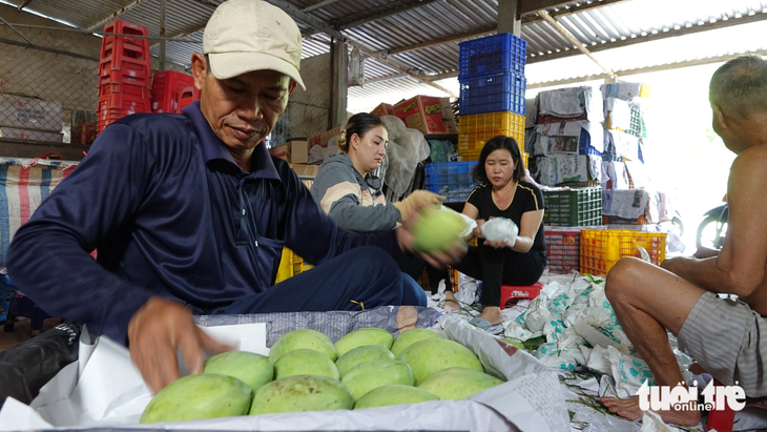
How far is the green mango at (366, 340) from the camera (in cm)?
104.9
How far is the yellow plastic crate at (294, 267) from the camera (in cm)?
352.7
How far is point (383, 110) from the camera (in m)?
6.746
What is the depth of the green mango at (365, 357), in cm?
91.6
